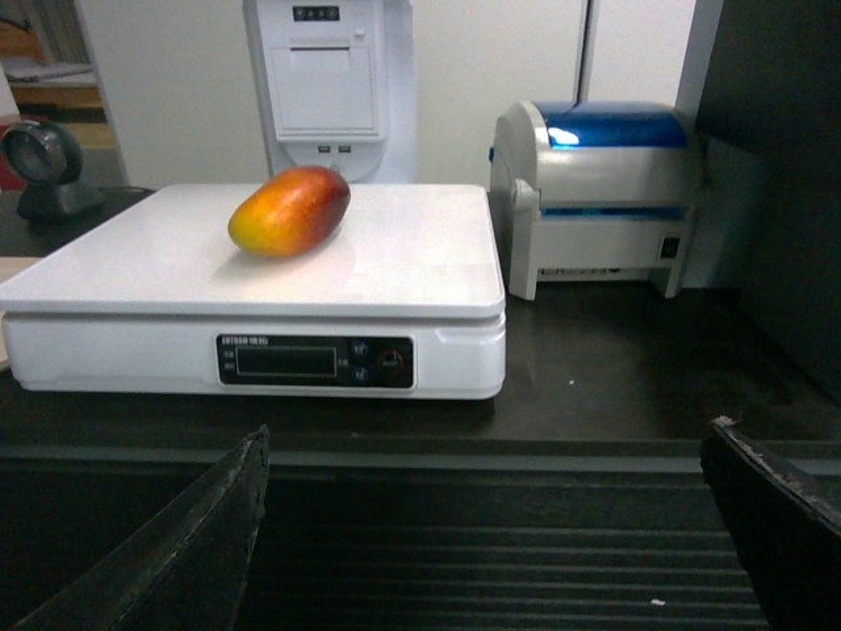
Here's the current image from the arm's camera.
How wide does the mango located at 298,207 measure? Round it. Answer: roughly 0.06 m
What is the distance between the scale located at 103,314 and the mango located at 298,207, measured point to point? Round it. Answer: roughly 0.15 m
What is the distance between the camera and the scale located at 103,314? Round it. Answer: roughly 0.36 m
